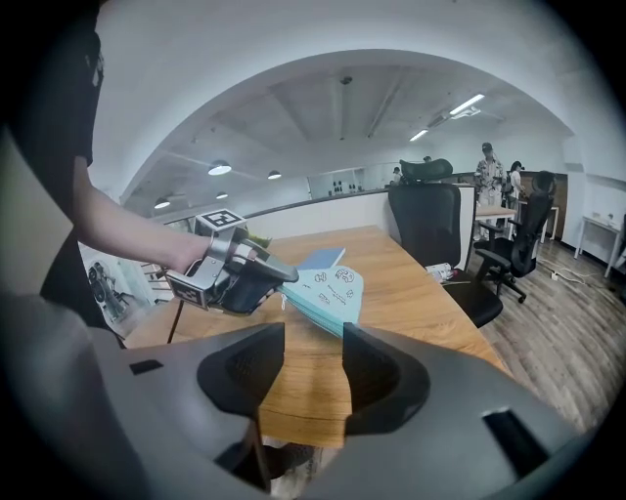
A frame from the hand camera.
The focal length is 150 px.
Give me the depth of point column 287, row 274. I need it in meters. 0.23 meters
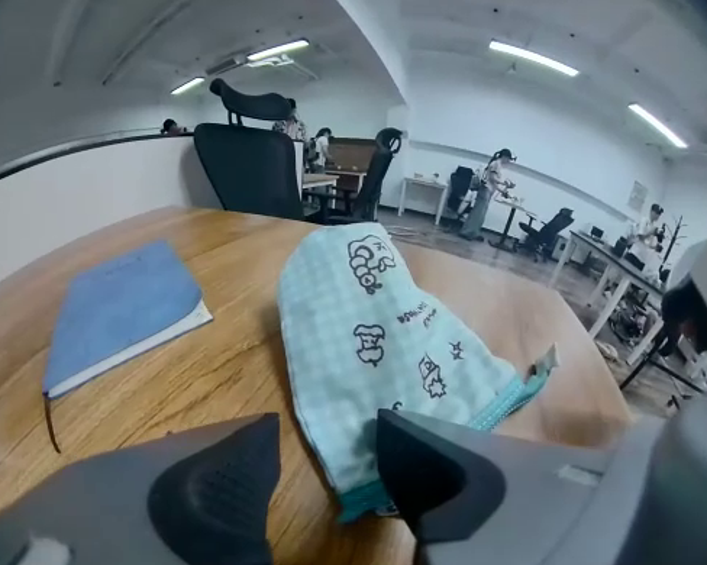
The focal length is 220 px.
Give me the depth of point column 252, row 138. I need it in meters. 0.71 meters
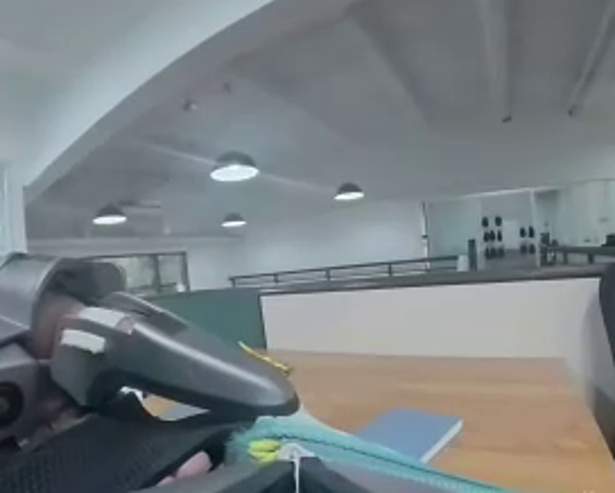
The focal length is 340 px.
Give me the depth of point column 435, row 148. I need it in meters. 5.34 meters
